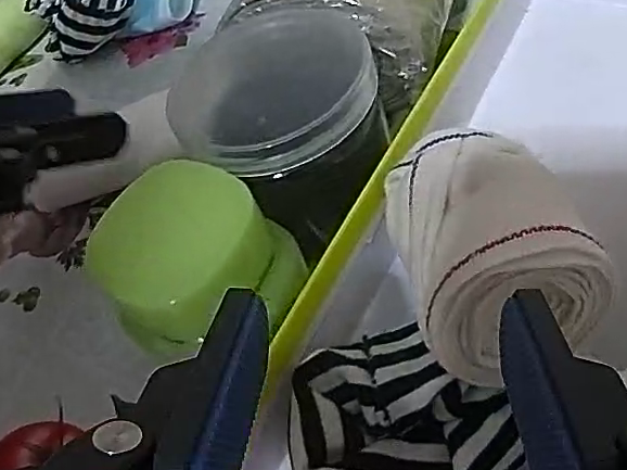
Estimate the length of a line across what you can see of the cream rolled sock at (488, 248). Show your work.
Real size ≈ 4.4 cm
Endpoints: (413, 289), (574, 203)
Size in pixels = √((574 - 413)² + (289 - 203)²) = 183 px
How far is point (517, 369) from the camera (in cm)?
10.5
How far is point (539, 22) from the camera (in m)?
0.291
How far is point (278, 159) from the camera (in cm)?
19.3
